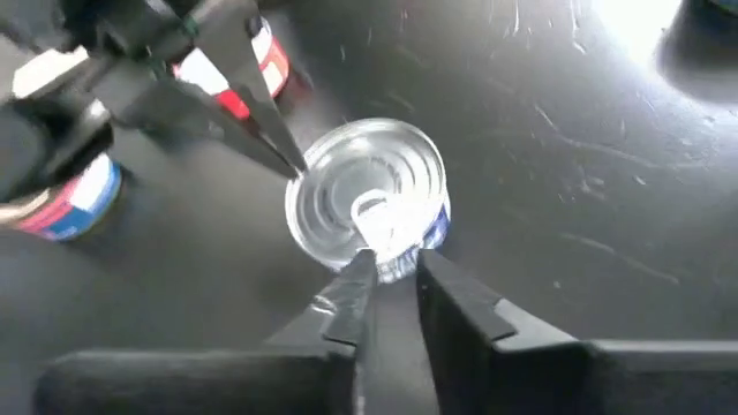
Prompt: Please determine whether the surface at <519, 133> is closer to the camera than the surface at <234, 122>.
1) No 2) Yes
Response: 1

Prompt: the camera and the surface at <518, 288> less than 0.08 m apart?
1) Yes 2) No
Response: 2

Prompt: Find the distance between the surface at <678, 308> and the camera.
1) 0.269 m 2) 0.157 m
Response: 2

